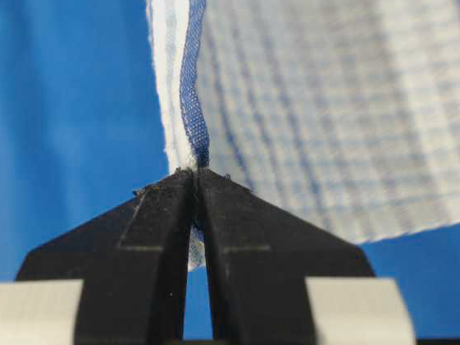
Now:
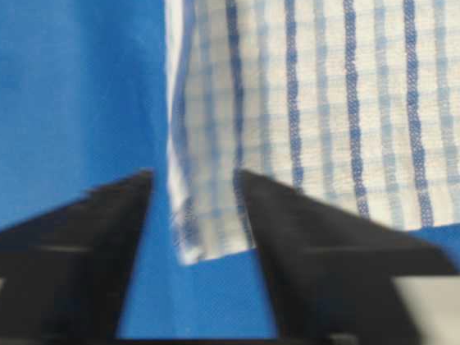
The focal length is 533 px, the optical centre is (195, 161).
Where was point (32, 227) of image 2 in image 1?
on the gripper
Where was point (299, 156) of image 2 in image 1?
hidden
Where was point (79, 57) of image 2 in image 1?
[13, 149]
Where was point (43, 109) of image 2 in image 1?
out of view
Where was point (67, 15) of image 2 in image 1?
[3, 117]
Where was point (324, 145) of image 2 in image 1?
hidden
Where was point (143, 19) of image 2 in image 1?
[62, 117]
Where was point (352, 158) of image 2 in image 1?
hidden
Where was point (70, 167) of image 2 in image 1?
[7, 236]
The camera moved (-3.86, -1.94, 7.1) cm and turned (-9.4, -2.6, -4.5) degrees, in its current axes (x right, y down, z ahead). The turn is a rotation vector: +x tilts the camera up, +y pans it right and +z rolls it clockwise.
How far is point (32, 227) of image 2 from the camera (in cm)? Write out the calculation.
In image 1: it moves with the camera, so can't triangulate
Estimated depth: about 9.7 cm
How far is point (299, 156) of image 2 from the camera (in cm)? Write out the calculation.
In image 1: hidden, so can't triangulate
Estimated depth: about 24.8 cm
